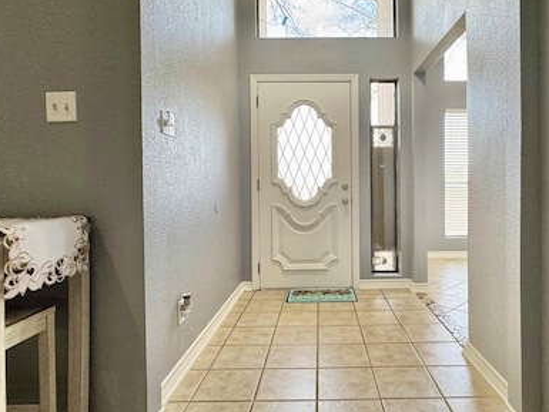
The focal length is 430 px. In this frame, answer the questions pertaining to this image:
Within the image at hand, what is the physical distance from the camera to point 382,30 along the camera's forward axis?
398 centimetres

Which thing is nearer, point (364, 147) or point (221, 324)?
point (221, 324)

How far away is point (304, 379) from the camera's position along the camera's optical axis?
2131mm

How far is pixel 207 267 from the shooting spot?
2810 mm

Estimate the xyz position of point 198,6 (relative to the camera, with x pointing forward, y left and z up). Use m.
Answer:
(2.62, 0.44, 1.21)

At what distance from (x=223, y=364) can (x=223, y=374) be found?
0.13 metres

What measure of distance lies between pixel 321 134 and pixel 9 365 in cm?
292

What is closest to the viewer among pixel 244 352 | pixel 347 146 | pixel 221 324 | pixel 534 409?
pixel 534 409

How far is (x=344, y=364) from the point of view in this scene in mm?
2282

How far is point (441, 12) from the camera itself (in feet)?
8.75

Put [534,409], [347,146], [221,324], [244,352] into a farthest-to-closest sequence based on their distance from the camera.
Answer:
1. [347,146]
2. [221,324]
3. [244,352]
4. [534,409]

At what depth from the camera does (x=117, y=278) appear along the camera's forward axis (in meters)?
1.64

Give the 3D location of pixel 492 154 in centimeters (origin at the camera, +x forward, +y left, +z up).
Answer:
(187, -101, 24)

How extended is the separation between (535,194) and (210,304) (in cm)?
206

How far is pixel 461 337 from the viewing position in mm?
2590

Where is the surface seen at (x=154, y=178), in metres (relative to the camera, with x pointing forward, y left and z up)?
(1.76, 0.46, 0.11)

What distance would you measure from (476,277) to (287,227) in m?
2.10

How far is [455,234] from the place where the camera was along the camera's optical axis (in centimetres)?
560

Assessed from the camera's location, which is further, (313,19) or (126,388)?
(313,19)

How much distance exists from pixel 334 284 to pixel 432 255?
219cm

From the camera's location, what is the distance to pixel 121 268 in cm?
164

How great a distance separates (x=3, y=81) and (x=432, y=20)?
8.52ft

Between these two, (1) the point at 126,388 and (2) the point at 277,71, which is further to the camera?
(2) the point at 277,71
